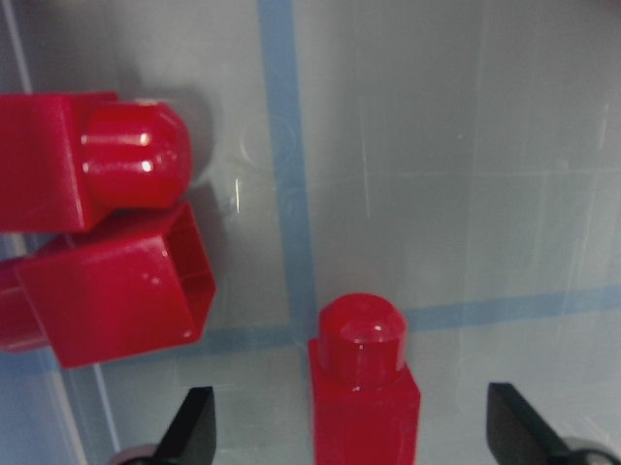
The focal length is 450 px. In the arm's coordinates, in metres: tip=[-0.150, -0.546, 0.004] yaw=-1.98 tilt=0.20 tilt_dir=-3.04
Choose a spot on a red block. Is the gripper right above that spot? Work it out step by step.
Red block: pixel (365, 383)
Where the gripper would land: (348, 395)
Offset right in the image ≈ 0.001 m
Offset up in the image ≈ 0.021 m
Image right, in the arm's axes = (cos(yaw), sin(yaw)) = (cos(-1.98), sin(-1.98)) = (-0.398, -0.917)
Image up, in the arm's axes = (-sin(yaw), cos(yaw)) = (0.917, -0.398)
Move = offset right · image right + offset up · image up = 0.001 · (-0.398, -0.917) + 0.021 · (0.917, -0.398) = (0.019, -0.009) m
New position = tip + move = (-0.150, -0.546) + (0.019, -0.009) = (-0.131, -0.555) m
Length of the move = √(0.019² + (-0.009)²) = 0.021 m
Lined up (within 0.02 m)? 0.021 ≥ 0.02, so no
